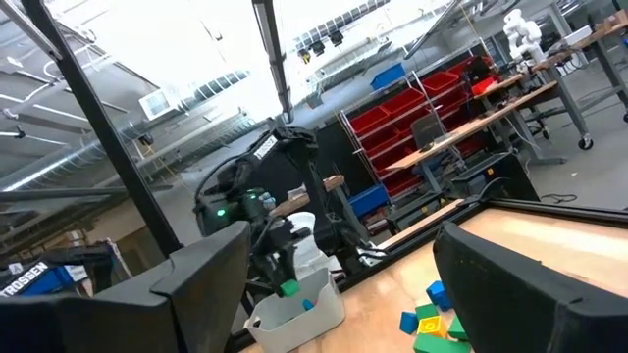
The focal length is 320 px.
Would lining up on the studded green brick at pixel (428, 339) mean heading right? (yes/no) -> Yes
How much should the claw move across and up or down to aim at the stray blue block at pixel (437, 294)? Reply in plain English. -> Depth aside, aligning with the stray blue block at pixel (437, 294) needs a move of 18 cm right and 28 cm down.
How far does the hand need to go straight ahead to be even with the studded green brick at pixel (428, 339)? Reply in plain English. -> Moving straight along its axis, the tool tip reaches the level of the studded green brick at pixel (428, 339) after 22 cm.
how far is the stray blue block at pixel (437, 294) in front of gripper along the direction its pointing
Reply in plain English. -> The gripper's remaining advance to be level with the stray blue block at pixel (437, 294) is 30 cm.
